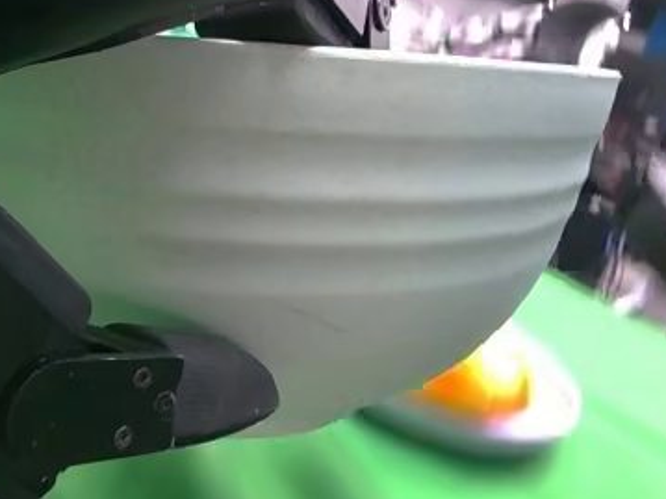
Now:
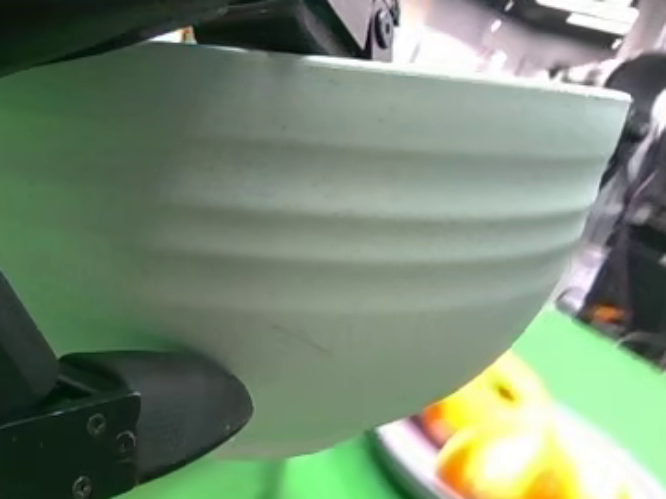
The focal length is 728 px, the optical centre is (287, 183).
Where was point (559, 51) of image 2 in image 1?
[494, 7]
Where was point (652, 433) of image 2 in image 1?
[573, 338]
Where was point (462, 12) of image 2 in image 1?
out of view
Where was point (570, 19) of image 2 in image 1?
out of view
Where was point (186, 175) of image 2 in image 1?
moved
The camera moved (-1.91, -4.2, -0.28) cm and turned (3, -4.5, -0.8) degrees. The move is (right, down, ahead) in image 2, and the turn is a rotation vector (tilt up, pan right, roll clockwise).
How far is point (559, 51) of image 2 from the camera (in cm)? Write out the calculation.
In image 1: (494, 7)
Lens distortion: small
Corrected for the turn = (494, 7) rotated by (-3, 4.5, 0.8) degrees = (557, 46)
Parallax in y = 46 - 51 = -5 px, too small to triangulate
Depth ≈ 616.1 cm
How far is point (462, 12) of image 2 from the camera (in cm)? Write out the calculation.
In image 1: out of view, so can't triangulate
Depth ≈ 620.7 cm
